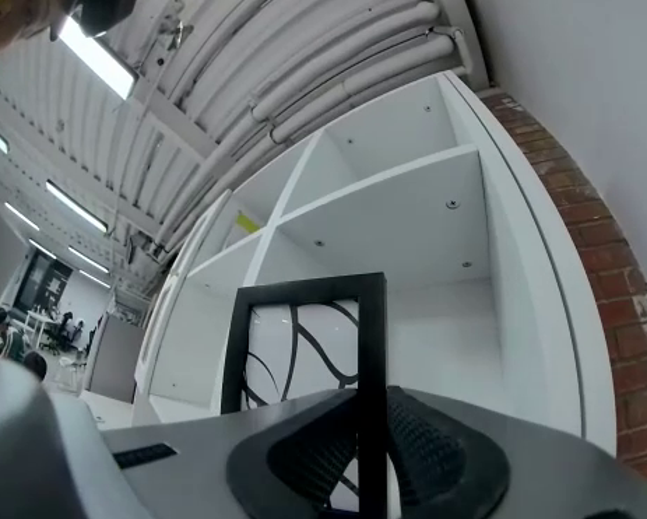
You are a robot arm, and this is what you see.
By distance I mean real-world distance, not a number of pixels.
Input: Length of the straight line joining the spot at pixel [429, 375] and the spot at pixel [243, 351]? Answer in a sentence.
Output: In the real scene, the spot at pixel [429, 375] and the spot at pixel [243, 351] are separated by 28 centimeters, point to point.
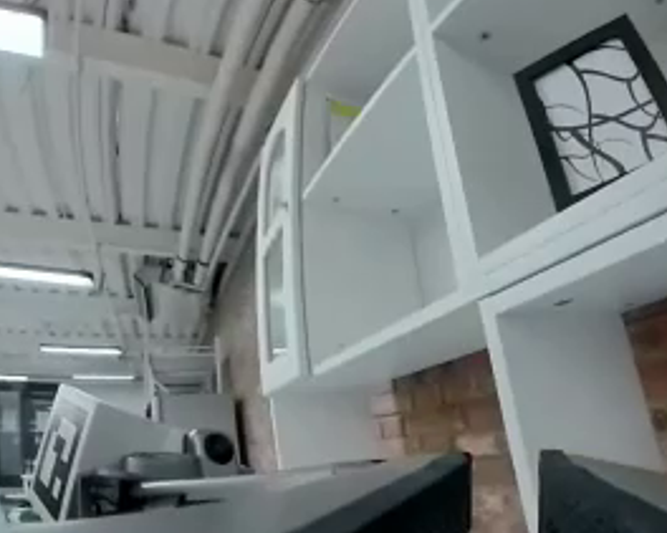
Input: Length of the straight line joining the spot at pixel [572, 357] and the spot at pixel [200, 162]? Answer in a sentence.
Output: In the real scene, the spot at pixel [572, 357] and the spot at pixel [200, 162] are separated by 211 centimeters, point to point.
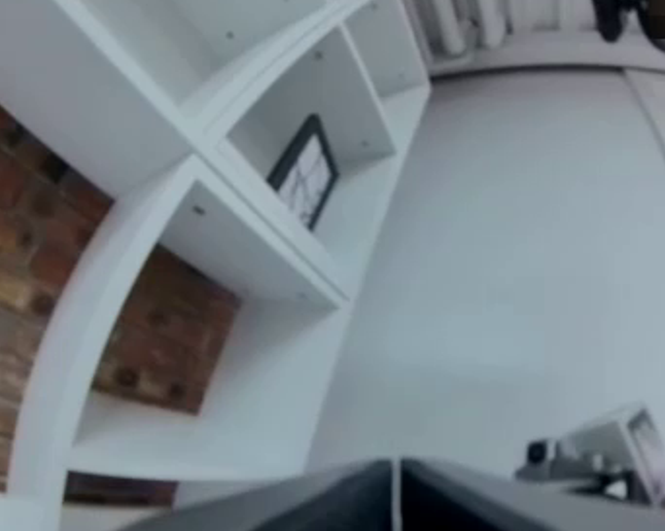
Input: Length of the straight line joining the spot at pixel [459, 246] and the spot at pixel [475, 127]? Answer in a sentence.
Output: In the real scene, the spot at pixel [459, 246] and the spot at pixel [475, 127] are separated by 62 centimeters, point to point.
